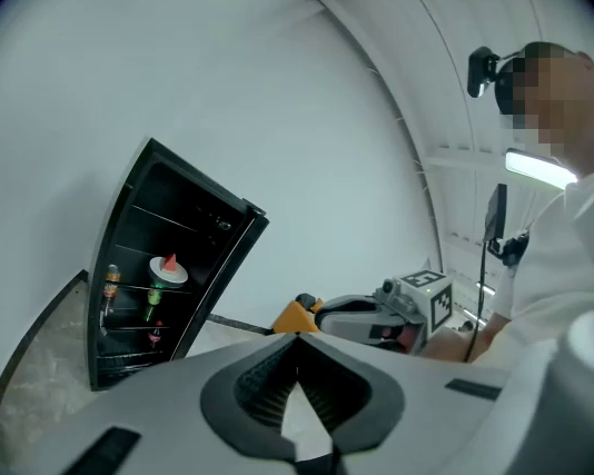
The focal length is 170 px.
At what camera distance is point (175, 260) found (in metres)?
0.584

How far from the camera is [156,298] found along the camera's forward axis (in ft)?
1.924

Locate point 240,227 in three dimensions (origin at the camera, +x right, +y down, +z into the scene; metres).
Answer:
(-0.189, -0.035, 0.551)

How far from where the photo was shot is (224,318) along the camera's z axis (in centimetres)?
134.8

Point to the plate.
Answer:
(177, 275)

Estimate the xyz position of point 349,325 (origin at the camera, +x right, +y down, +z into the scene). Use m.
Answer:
(0.057, 0.095, 0.163)

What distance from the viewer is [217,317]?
4.317 feet

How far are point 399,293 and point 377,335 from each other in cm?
7.0

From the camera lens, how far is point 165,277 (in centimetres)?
53.0

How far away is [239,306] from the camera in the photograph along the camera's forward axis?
137.9 centimetres

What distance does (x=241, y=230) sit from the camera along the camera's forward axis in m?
0.550

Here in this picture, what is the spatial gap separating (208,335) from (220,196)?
1.258m

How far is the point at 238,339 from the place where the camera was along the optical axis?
131.8 cm

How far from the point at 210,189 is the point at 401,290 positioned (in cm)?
47.9
